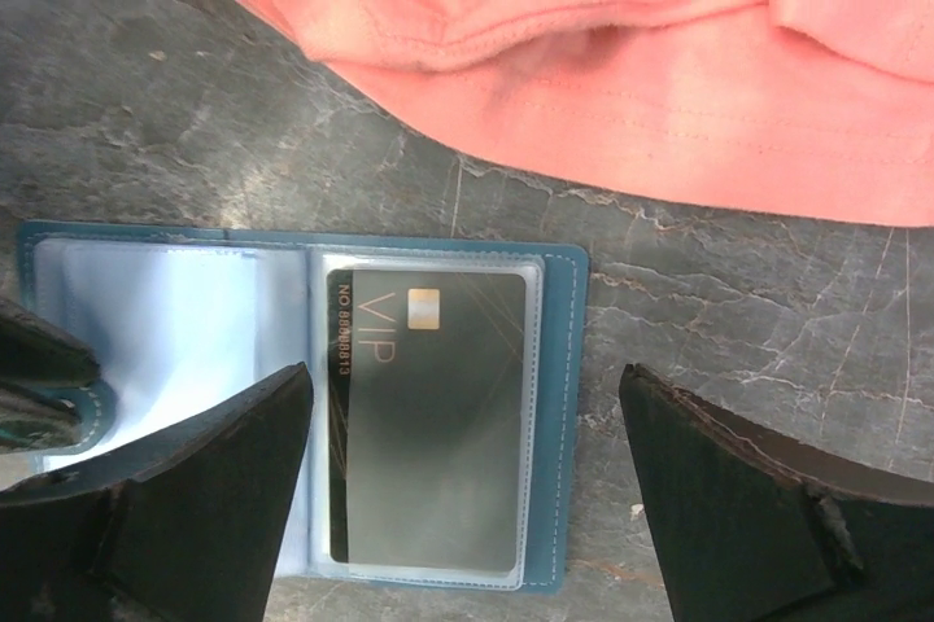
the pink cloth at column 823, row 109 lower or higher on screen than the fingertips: higher
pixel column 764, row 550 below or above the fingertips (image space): below
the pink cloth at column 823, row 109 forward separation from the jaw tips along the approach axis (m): 0.055
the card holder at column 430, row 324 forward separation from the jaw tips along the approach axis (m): 0.018
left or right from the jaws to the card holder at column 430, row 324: left
